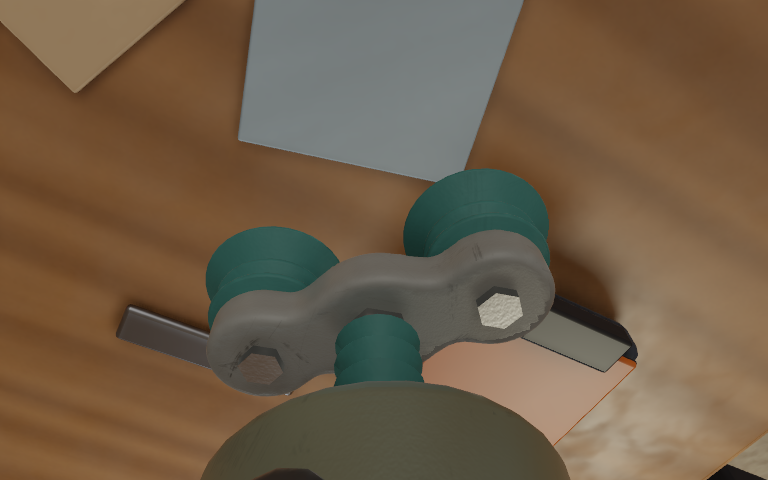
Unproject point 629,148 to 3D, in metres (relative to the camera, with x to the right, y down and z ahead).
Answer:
(0.121, -0.045, 0.285)

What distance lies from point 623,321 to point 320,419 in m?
0.320

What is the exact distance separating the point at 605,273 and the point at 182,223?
23.2cm

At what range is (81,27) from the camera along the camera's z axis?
0.242 meters

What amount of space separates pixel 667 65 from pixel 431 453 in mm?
260

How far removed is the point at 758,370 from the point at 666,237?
13.5cm

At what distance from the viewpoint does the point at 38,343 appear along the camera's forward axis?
33.7 centimetres

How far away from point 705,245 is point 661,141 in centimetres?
7.4

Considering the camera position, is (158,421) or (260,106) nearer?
(260,106)

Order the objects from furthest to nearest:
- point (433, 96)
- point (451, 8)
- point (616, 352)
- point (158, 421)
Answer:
1. point (158, 421)
2. point (616, 352)
3. point (433, 96)
4. point (451, 8)

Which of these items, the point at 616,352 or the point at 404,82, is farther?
the point at 616,352

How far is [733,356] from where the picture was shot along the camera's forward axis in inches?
14.34

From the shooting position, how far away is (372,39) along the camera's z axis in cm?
24.9

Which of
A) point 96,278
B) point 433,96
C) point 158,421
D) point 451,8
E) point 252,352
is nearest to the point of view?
point 252,352

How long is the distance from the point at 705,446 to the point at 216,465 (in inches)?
17.33

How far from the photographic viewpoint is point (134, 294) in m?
0.321

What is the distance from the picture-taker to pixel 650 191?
29.8cm

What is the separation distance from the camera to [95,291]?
12.55 inches

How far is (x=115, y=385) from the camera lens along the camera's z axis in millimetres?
357

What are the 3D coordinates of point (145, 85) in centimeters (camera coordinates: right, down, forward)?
(-10.7, -6.9, 25.9)

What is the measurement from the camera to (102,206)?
0.291 m

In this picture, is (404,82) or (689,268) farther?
(689,268)

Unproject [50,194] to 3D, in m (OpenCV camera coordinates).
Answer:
(-0.165, -0.023, 0.286)
